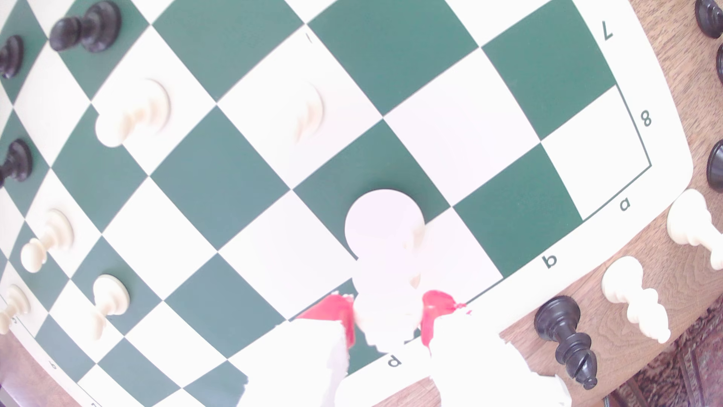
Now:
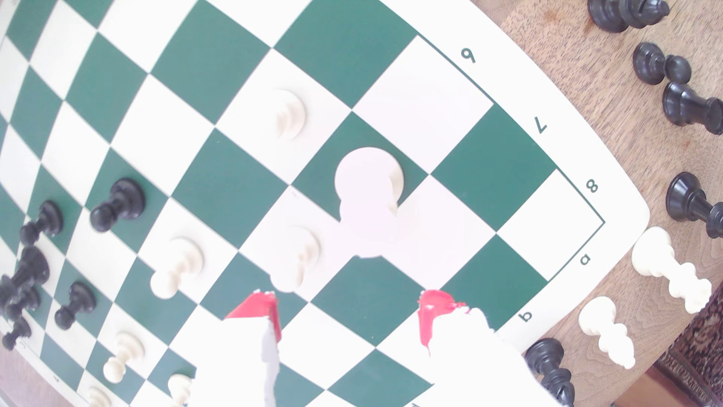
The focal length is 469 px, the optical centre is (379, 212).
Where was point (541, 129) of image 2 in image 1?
[607, 36]
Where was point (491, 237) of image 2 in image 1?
[533, 147]
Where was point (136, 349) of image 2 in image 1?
[64, 233]
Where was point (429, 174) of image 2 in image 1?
[478, 50]
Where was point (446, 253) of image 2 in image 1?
[478, 155]
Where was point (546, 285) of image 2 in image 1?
[580, 225]
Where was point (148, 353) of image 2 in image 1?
[77, 241]
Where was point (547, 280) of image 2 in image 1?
[582, 219]
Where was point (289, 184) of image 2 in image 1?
[304, 27]
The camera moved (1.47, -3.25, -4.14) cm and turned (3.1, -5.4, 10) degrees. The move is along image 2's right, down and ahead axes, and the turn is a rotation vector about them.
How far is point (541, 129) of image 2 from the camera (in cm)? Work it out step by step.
Match in image 1: (607, 36)
Lens distortion: too large to triangulate
Estimated depth: about 16.2 cm
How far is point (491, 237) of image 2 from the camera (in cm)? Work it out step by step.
Match in image 1: (533, 147)
Lens distortion: too large to triangulate
Estimated depth: about 17.8 cm
